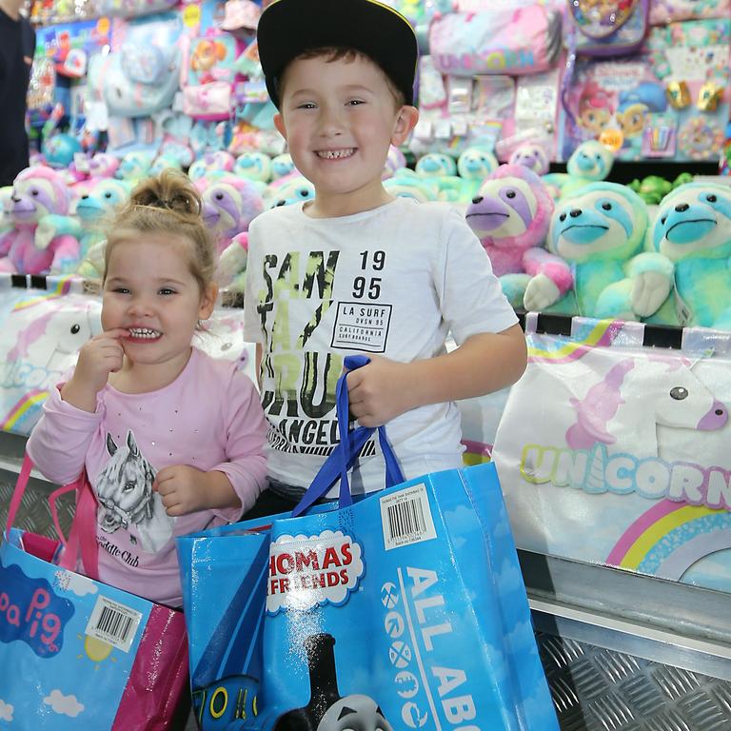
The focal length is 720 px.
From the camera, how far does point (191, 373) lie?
1.00 meters

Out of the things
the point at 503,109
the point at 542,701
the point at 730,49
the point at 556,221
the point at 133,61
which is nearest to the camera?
the point at 542,701

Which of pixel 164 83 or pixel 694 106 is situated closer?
pixel 694 106

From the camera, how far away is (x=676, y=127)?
2391mm

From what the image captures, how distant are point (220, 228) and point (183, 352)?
3.75 ft

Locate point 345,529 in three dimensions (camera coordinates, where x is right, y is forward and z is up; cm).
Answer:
(-2, 71, -16)

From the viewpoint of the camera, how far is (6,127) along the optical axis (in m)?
2.65

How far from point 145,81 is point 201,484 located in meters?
3.16

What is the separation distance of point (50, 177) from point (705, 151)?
216 centimetres

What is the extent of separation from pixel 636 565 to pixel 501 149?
1.87 meters

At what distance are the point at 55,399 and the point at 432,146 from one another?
2.23 metres

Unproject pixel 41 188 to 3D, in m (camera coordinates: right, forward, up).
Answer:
(-1.06, 2.35, 0.58)

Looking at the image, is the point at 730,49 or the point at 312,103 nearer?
the point at 312,103

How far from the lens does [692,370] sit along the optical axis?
4.06 ft

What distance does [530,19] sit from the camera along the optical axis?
254 centimetres

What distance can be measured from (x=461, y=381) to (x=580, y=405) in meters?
0.54

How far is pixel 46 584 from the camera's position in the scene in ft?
2.73

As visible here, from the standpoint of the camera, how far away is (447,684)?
614 mm

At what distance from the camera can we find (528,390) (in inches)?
52.4

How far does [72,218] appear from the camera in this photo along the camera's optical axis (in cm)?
244

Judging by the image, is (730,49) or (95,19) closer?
(730,49)

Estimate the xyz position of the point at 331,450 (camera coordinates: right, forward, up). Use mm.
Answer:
(-41, 881, -104)

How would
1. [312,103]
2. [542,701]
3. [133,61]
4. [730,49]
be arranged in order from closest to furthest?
[542,701] < [312,103] < [730,49] < [133,61]
